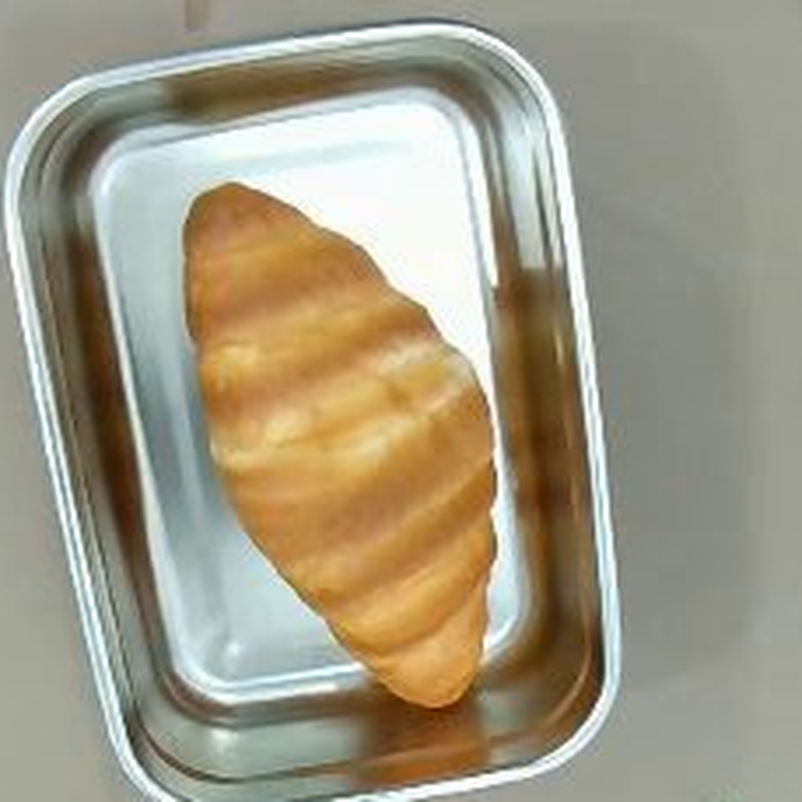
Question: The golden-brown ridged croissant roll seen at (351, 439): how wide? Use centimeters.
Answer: About 6.7cm.

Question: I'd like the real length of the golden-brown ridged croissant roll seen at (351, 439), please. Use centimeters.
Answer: About 11.9cm.

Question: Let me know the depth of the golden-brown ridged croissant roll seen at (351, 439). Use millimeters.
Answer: About 297mm.

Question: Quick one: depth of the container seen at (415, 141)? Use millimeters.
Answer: About 320mm.

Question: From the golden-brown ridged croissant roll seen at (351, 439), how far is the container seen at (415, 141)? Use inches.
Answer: About 3.3in.

